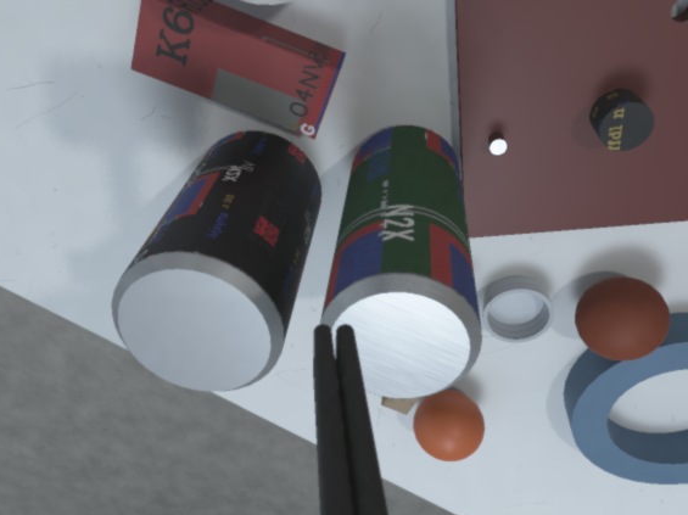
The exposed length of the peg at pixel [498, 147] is 0.4 in.
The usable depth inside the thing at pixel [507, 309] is 0.5 in.
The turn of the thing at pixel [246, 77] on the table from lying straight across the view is 21°.
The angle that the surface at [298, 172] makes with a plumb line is 0°.
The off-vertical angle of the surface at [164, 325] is 90°.
